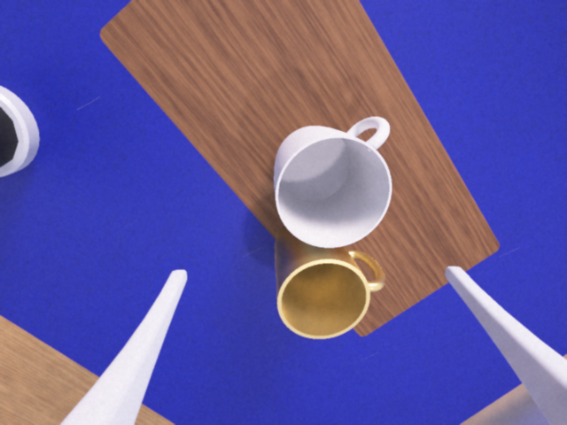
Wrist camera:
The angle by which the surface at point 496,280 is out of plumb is 90°.
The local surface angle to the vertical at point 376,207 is 1°.
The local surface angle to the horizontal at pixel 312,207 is 85°.
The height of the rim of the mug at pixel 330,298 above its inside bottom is 10.9 centimeters.
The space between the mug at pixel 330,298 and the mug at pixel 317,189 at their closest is 0.9 centimeters.
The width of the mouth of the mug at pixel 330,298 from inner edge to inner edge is 7.7 centimeters.
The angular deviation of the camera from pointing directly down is 21°.
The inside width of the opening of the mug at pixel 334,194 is 9.2 centimeters.
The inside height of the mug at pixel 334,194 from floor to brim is 10.4 centimeters.
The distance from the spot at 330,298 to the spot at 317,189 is 11.9 centimeters.
